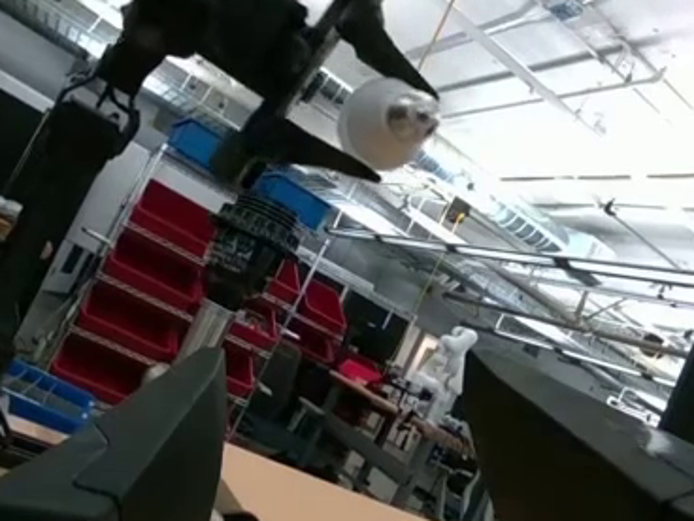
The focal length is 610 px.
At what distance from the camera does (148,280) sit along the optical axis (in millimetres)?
3331

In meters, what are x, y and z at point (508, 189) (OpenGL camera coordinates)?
(1.334, 0.591, -5.282)

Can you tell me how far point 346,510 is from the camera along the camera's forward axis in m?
1.191

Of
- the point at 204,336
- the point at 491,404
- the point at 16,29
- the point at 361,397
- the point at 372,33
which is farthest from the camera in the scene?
the point at 16,29

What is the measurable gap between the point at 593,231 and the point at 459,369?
8.242 ft

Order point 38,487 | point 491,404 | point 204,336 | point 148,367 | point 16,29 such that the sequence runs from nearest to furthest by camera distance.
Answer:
point 38,487 < point 491,404 < point 204,336 < point 148,367 < point 16,29

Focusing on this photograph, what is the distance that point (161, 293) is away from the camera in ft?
11.046

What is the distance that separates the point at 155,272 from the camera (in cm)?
339.3

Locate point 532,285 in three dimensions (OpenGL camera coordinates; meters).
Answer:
(1.712, -0.240, -5.884)

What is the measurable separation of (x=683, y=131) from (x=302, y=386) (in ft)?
9.422

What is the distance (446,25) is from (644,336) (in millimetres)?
3683

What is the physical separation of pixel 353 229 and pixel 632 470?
5.561 metres

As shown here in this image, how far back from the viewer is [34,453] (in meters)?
0.701

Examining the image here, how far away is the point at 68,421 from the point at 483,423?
2065 mm

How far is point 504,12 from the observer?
359.3 centimetres

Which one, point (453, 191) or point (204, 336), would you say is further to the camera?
point (453, 191)

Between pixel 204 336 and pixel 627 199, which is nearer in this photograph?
pixel 204 336

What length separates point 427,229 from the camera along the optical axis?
5.534m

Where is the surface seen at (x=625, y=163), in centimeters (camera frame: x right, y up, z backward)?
(188.1, 66.1, -436.2)

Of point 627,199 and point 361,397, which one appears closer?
point 361,397

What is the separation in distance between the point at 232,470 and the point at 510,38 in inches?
136.65

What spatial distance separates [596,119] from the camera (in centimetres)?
410.7

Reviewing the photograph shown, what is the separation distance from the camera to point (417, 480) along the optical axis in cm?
352.8
